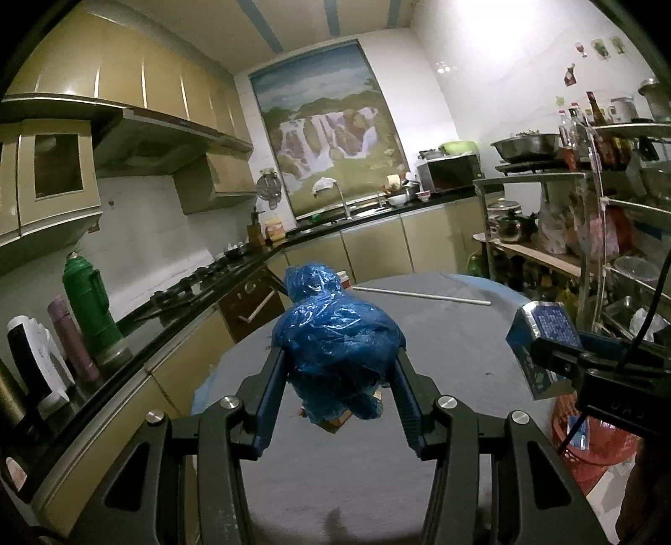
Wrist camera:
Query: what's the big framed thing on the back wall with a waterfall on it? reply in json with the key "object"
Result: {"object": "picture"}
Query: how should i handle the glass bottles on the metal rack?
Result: Grip each one firmly around the body and lift it straight up so it doesn't knock into its neighbours.
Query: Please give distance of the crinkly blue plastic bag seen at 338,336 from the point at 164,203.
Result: approx. 1.800 m
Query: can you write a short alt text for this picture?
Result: A robot gripper reaches over a grey-covered table in a kitchen with gold-coloured cabinets.
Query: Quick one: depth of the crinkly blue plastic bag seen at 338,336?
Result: approx. 0.107 m
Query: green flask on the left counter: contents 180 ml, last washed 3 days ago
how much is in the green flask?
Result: The green flask has 180 ml in it.
